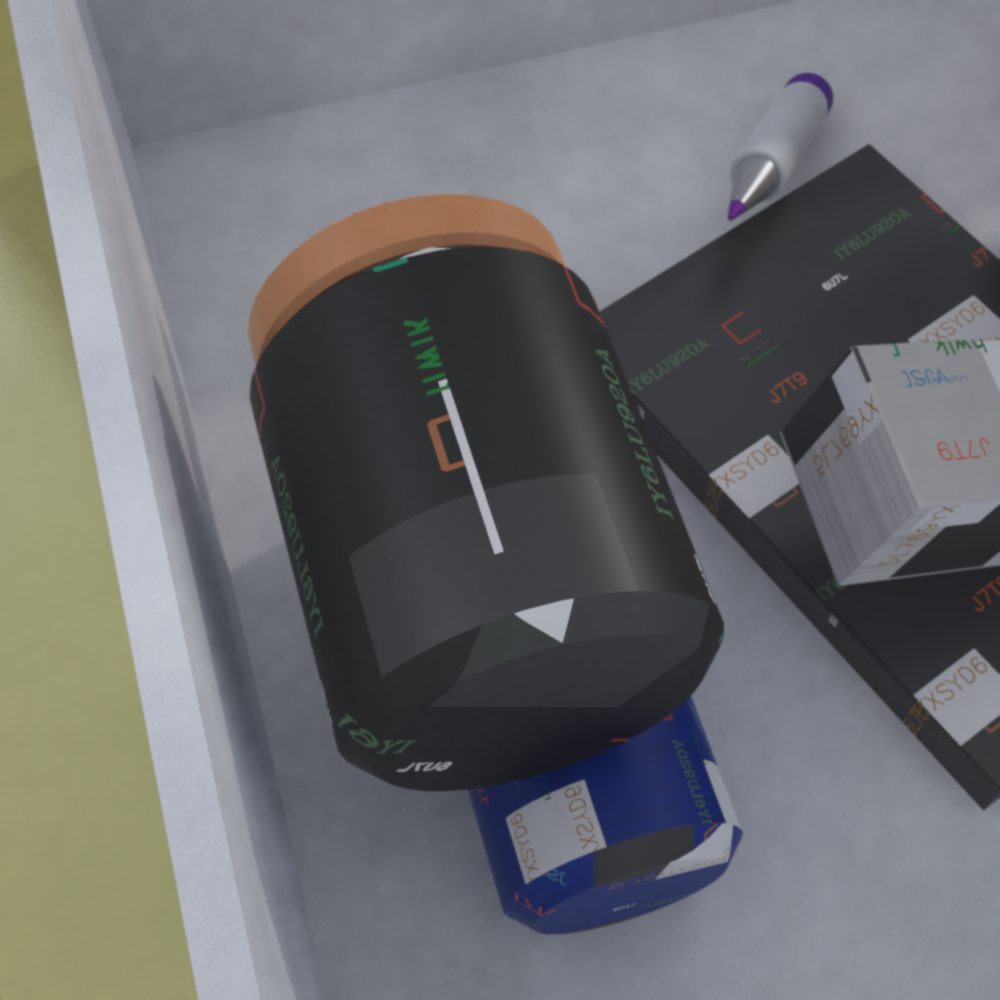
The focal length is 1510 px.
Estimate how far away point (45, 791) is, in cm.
41.1
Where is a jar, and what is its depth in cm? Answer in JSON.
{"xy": [470, 499], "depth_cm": 28.8}
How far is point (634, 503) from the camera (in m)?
0.298
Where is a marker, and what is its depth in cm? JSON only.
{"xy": [779, 142], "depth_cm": 47.2}
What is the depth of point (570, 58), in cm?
53.6
